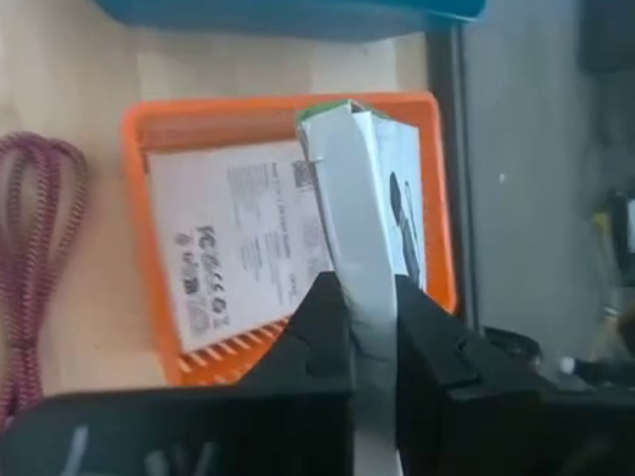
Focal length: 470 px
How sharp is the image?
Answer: Rather soft and blurry
Tell me the distance between the camera and pixel (155,277).
Answer: 6.0 in
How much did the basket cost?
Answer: Can't tell from the photo
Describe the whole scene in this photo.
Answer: A dark gripper holds a narrow white box over an orange basket on a pale wooden surface. A flat white item printed with text and symbols lies in the basket. A bundled reddish-purple cord is on the left, part of a blue container is at the top, and a grey area with dark, blurry items is on the right.
Less than 2 in from the camera: is that where pixel (592,436) is?
Answer: yes
What's the depth of the white printed card seen at (356,201) in this frame?
Answer: 3.2 in
Where along the depth axis is pixel (409,364), counting from the camera?
Answer: 2.8 in
